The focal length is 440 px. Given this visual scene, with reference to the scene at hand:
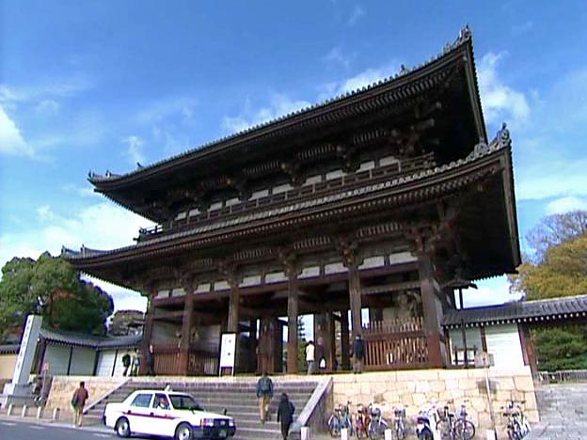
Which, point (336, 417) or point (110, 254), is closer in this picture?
point (336, 417)

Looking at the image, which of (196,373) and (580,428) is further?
(196,373)

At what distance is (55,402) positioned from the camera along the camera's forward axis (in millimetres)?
18328

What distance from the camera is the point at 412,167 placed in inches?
613

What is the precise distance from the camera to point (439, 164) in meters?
18.0

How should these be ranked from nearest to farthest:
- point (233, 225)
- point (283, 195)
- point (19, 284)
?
point (233, 225), point (283, 195), point (19, 284)

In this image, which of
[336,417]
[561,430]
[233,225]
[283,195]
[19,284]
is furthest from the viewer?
[19,284]

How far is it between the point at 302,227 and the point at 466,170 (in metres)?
5.68

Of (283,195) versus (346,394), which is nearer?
(346,394)

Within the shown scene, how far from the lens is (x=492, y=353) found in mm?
13914

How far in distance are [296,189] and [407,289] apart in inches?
250

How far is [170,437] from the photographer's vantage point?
10.8m

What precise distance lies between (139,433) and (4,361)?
23.3 m

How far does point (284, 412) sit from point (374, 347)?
445 centimetres

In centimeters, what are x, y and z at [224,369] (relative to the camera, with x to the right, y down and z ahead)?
(-275, 597, 1747)

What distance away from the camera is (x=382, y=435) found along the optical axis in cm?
1087

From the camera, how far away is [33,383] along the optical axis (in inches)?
942

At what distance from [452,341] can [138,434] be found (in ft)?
32.3

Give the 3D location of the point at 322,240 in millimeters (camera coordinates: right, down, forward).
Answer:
(1013, 714, 15492)

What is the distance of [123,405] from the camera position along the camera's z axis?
12.0 m

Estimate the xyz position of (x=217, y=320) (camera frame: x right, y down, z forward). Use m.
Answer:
(-3.57, 4.72, 20.66)

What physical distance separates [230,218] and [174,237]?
3.06 m

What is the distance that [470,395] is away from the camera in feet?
36.1
